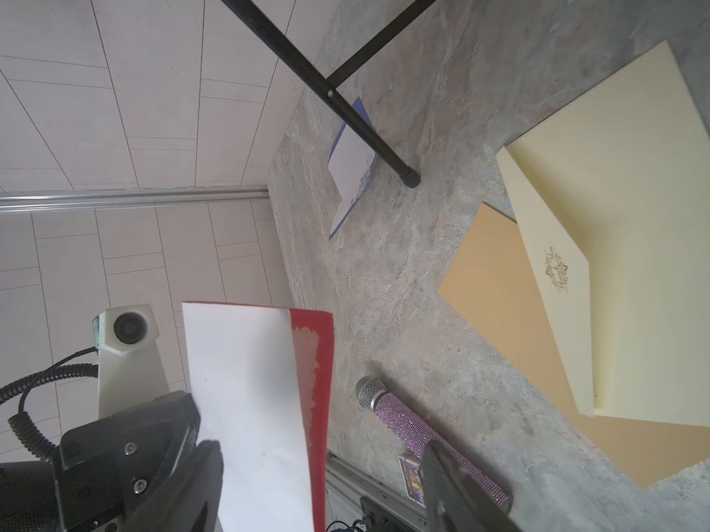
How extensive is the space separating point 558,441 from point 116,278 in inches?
33.69

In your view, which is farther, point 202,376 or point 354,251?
point 354,251

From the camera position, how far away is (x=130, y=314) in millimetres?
204

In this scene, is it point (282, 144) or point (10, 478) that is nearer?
point (10, 478)

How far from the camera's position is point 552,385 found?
11.45 inches

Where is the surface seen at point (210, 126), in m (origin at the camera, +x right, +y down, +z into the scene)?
(-0.303, -0.268, 0.595)

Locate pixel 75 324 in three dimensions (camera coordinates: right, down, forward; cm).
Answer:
(-63.8, 12.2, 59.6)

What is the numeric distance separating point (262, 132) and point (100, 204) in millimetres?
433

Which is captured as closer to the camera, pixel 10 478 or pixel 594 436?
pixel 10 478

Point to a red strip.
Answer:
(320, 369)

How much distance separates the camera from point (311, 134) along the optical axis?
0.598 metres

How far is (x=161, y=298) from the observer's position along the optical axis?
69.3 cm

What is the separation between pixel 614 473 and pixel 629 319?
120 mm

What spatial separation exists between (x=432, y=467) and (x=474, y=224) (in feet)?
0.940

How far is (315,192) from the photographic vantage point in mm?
617

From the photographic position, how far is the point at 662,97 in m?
0.220

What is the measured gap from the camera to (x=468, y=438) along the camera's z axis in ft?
1.230

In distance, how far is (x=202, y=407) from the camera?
14.2 centimetres
